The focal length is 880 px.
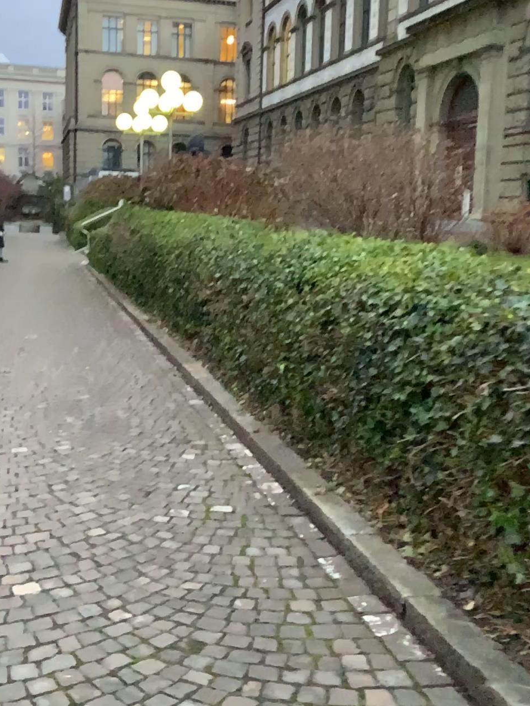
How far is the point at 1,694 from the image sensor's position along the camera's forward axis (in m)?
2.72

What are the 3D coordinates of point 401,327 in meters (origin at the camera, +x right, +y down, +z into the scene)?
(0.67, -0.12, 4.31)

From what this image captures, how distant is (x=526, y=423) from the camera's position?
319 cm

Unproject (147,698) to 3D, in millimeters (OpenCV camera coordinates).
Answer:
(-353, 1036, 2714)

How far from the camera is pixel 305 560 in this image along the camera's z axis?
3.79 m

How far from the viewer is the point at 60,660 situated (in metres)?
2.92

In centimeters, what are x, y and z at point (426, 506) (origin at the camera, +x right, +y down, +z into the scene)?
(69, 65, 382)

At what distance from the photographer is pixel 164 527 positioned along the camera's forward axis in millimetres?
4121

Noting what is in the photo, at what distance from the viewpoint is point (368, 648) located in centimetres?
305

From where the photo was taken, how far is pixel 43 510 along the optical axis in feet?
14.2

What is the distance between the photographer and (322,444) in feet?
16.2

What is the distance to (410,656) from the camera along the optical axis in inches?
118

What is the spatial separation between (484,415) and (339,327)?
5.02ft
